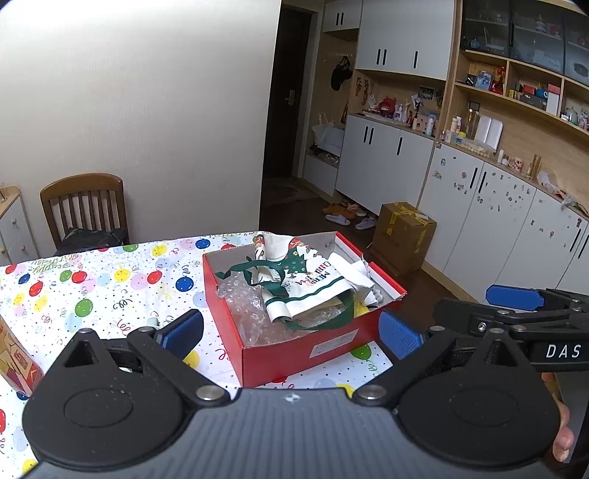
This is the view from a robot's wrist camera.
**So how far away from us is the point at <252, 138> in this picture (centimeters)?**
133 centimeters

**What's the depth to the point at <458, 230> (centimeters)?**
169 centimeters

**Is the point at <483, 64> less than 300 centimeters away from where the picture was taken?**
yes

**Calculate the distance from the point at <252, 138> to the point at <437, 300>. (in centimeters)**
160 centimeters

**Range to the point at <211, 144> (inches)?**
49 inches

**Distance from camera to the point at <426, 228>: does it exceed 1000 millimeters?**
yes

